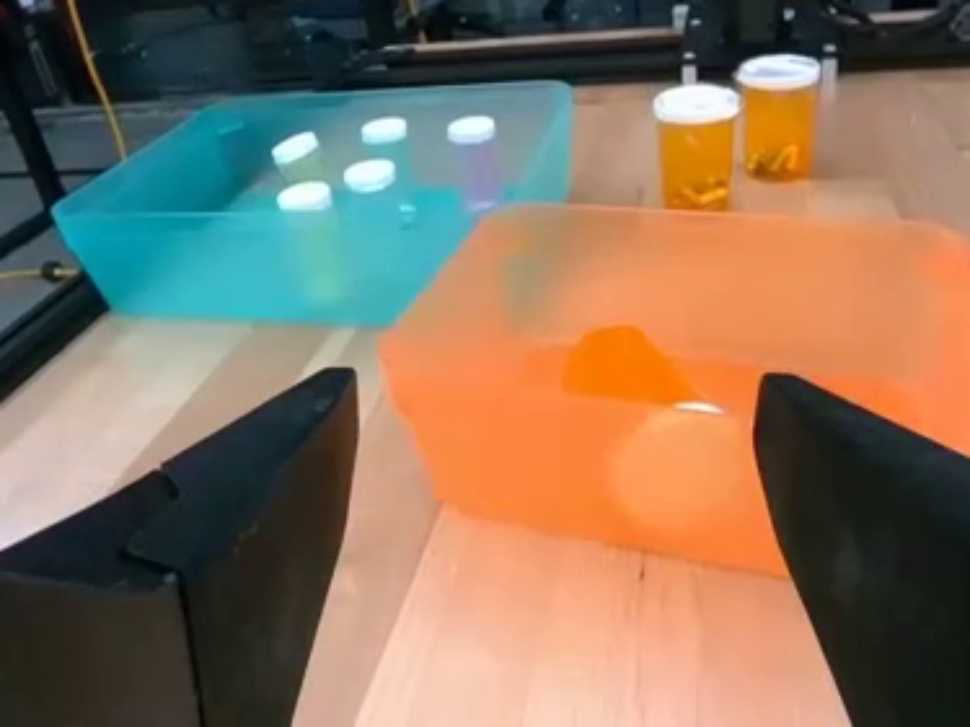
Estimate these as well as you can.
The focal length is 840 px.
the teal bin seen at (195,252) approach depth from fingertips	31.0 cm
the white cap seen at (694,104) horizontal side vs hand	Right
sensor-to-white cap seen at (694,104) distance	46.3 cm
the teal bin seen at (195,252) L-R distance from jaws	Left by 16.0 cm
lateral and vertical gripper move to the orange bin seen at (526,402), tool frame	Right by 0.2 cm, then down by 7.1 cm
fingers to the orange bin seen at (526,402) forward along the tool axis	13.2 cm
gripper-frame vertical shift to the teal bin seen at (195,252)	Down by 8.3 cm
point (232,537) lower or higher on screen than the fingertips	Lower
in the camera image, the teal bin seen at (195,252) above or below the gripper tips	Above
